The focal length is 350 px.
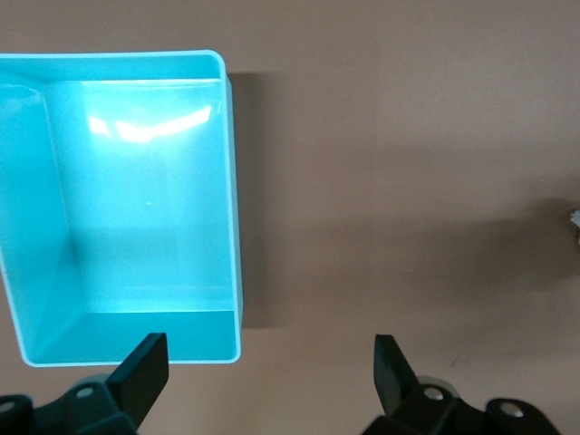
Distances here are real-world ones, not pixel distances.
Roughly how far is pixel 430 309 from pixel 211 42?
44.8cm

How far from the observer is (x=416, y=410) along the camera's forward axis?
9.7 centimetres

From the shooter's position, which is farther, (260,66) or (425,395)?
(260,66)

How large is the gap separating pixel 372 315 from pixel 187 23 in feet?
1.434

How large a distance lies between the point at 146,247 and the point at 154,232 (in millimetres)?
25

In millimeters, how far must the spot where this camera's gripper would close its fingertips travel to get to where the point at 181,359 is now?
273

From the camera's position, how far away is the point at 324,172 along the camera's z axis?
1.446ft

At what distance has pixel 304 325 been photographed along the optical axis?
49.5 cm

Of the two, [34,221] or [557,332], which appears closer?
[34,221]

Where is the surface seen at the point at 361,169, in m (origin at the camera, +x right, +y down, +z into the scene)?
(0.086, -0.065, 0.441)

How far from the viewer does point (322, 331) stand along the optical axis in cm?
49.8

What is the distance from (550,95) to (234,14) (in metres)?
0.389

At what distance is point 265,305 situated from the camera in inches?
19.13

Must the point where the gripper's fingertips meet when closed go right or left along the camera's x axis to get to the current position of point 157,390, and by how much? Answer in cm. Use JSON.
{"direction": "left", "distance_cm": 4.5}

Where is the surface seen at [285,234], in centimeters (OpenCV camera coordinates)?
(-0.9, 1.7, 46.0)

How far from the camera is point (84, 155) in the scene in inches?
16.84

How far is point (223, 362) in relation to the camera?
15.37 inches

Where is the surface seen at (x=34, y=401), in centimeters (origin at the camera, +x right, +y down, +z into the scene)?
(-38.3, 26.7, 51.8)

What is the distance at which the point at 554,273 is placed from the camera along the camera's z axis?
48.3cm

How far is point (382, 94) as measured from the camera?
1.374 feet

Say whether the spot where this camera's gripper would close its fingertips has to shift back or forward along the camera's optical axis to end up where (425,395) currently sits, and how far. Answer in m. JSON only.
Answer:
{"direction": "back", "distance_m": 0.060}

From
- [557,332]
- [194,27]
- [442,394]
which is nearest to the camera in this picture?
[442,394]

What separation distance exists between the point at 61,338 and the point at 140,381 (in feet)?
1.285

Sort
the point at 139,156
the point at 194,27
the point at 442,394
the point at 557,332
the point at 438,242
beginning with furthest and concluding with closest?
the point at 557,332 → the point at 438,242 → the point at 139,156 → the point at 194,27 → the point at 442,394

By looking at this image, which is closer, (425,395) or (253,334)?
(425,395)

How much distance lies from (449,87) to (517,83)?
83 mm

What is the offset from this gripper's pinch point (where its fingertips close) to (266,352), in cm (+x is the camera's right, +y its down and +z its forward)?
(-2.7, 12.7, 34.1)
